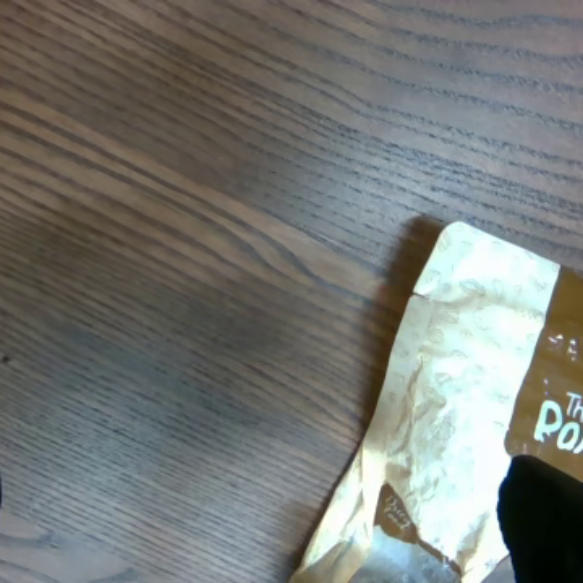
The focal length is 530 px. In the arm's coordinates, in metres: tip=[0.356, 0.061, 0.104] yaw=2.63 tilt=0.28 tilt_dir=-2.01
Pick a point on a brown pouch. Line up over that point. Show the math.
Brown pouch: pixel (533, 423)
Where the gripper would land: (247, 327)
Gap right in the picture ≈ 0.095 m
Gap up in the picture ≈ -0.022 m
Picture right, in the arm's axes = (cos(yaw), sin(yaw)) = (cos(2.63), sin(2.63)) = (-0.872, 0.490)
Picture up, in the arm's axes = (-sin(yaw), cos(yaw)) = (-0.490, -0.872)
Move = gap right * picture right + gap up * picture up = 0.095 * (-0.872, 0.490) + (-0.022) * (-0.490, -0.872) = (-0.072, 0.066) m
Target = tip + move = (0.356, 0.061) + (-0.072, 0.066) = (0.284, 0.127) m
Distance to move = sqrt((-0.072)^2 + 0.066^2) = 0.098 m
Already lined up (within 0.02 m)? 0.098 >= 0.02, so no
